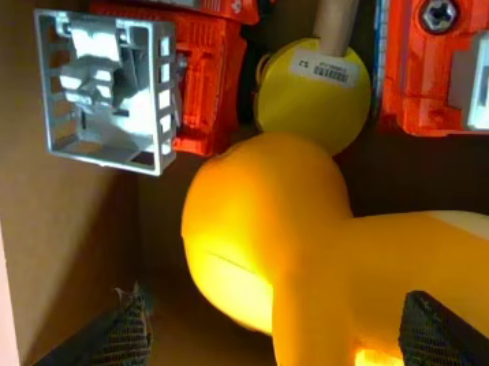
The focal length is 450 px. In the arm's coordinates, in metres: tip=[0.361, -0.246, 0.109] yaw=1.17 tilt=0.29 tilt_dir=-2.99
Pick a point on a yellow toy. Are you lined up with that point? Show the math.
Yellow toy: pixel (309, 272)
Going straight down, the gripper lands at: (279, 300)
Error right in the picture ≈ 0.006 m
Error up in the picture ≈ 0.006 m
Picture right, in the arm's axes = (cos(yaw), sin(yaw)) = (cos(1.17), sin(1.17)) = (0.390, 0.921)
Picture up, in the arm's axes = (-sin(yaw), cos(yaw)) = (-0.921, 0.390)
Move = error right × picture right + error up × picture up = 0.006 × (0.390, 0.921) + 0.006 × (-0.921, 0.390) = (-0.003, 0.008) m
New position = tip + move = (0.361, -0.246) + (-0.003, 0.008) = (0.358, -0.238) m
Length of the move = √((-0.003)² + 0.008²) = 0.009 m
Lined up (within 0.02 m)? 0.009 < 0.02, so yes
